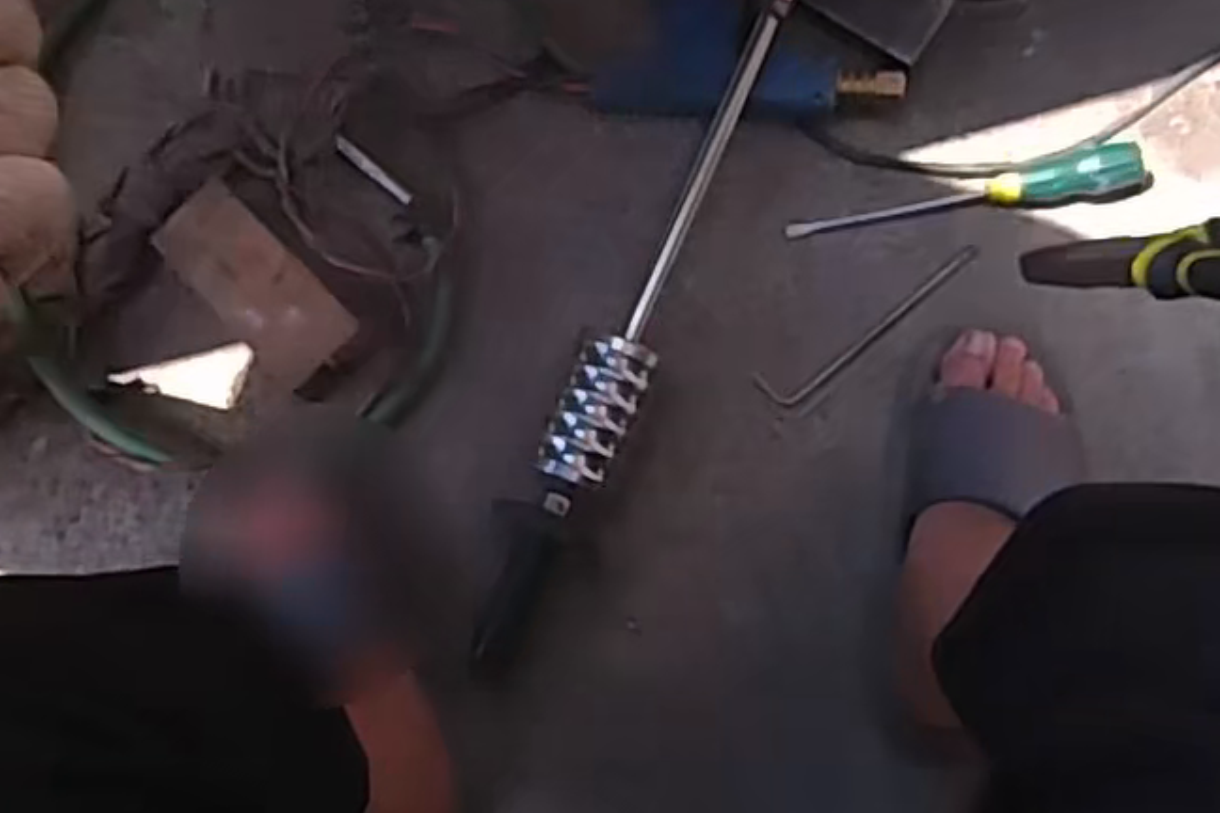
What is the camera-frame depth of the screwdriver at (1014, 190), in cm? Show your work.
Edge pixels: (793, 240), (1143, 154)
Actual span across the line of sight ≈ 24.3 cm
Apparent span = sqrt((1143 - 793)^2 + (240 - 154)^2) = 360 px
Focal length ≈ 1160 px
Depth = focal length * actual span / apparent span = 1160 * 24.3 / 360 = 78.3 cm
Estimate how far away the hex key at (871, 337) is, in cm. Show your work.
Edge pixels: (759, 393), (977, 256)
Actual span across the line of sight ≈ 17.4 cm
Apparent span = sqrt((977 - 759)^2 + (393 - 256)^2) = 257 px
Depth = focal length * actual span / apparent span = 1160 * 17.4 / 257 = 78.5 cm
